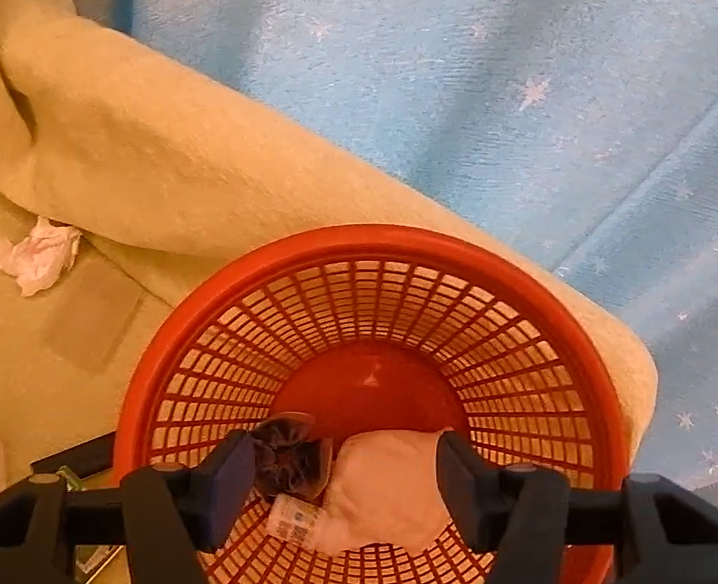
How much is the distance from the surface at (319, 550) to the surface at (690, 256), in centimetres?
Approx. 40.3 cm
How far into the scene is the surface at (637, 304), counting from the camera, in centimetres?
Approx. 52.2 cm
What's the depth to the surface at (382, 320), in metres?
Approx. 0.351 m
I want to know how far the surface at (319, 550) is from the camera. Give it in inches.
Approx. 12.6 in
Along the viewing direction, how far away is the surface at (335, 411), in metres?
Approx. 0.381 m
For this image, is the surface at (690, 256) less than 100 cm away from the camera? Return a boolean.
True
